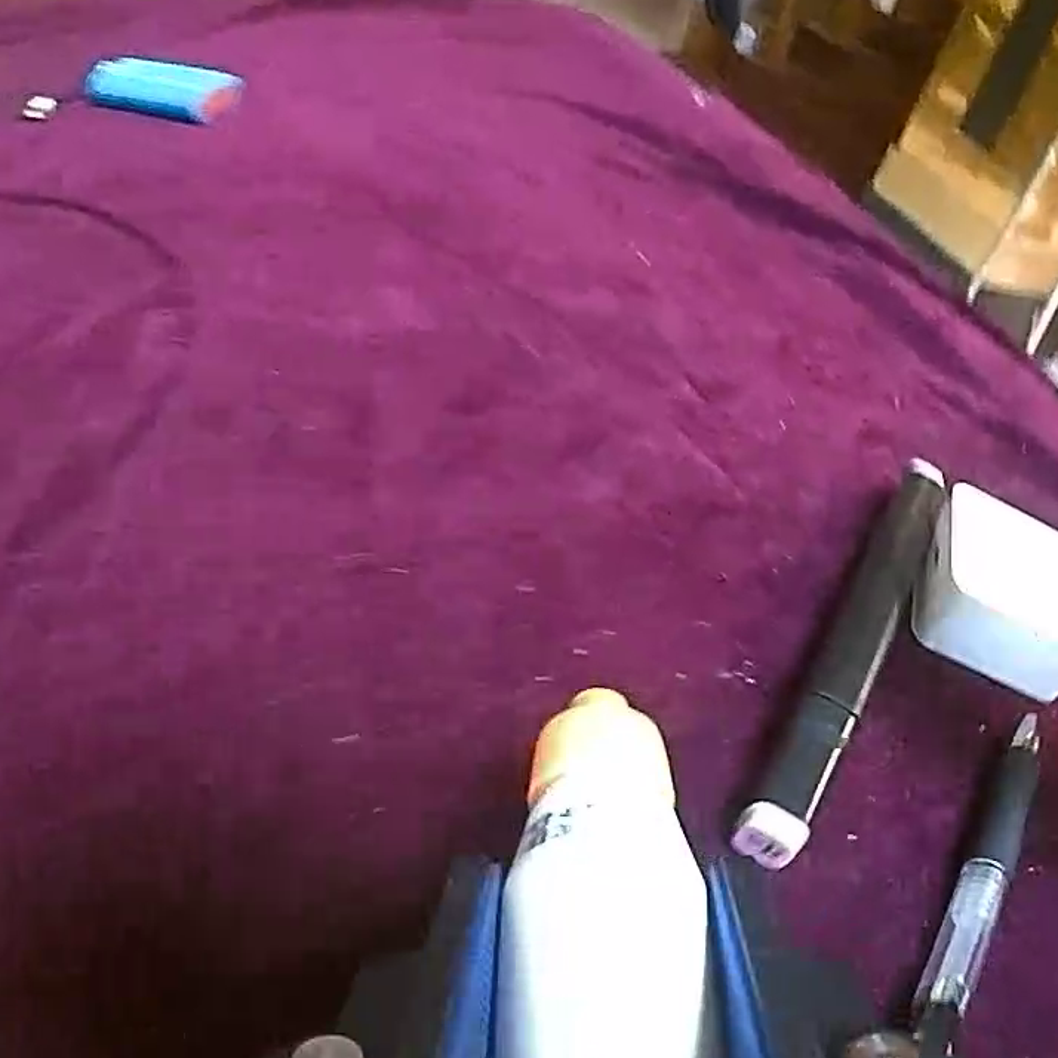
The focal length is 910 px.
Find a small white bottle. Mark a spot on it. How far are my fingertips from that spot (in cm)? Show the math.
Where the fingertips would meet: pixel (603, 880), depth ≈ 13.1 cm
Small white bottle: pixel (603, 949), depth ≈ 9.7 cm
Forward = object depth - fingertip depth = 9.7 - 13.1 = -3.4 cm
Right of the fingertips ≈ 0.0 cm
Down from the fingertips ≈ -0.1 cm
Total distance = √(forward² + right² + down²) = √((-3.4)² + 0.0² + (-0.1)²) = 3.4 cm
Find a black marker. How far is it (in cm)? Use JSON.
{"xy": [840, 669], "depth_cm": 20.6}
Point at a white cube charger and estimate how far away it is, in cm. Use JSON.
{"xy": [1002, 593], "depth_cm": 21.9}
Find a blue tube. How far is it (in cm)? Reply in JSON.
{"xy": [162, 91], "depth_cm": 31.5}
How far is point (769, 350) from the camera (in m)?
0.309
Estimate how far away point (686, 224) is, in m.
0.358
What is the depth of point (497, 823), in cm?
17.1
